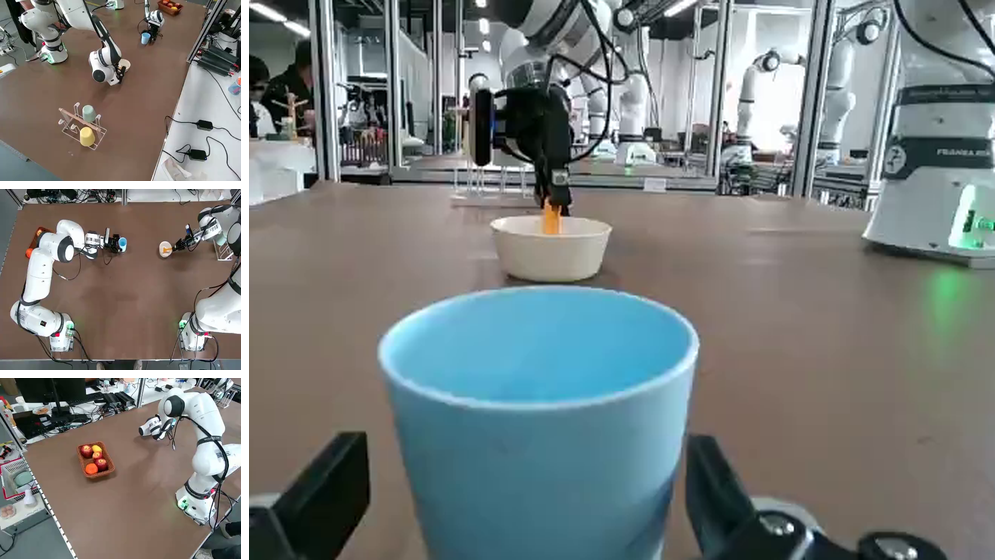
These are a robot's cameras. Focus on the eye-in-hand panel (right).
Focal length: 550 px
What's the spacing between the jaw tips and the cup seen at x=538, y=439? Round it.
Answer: around 5cm
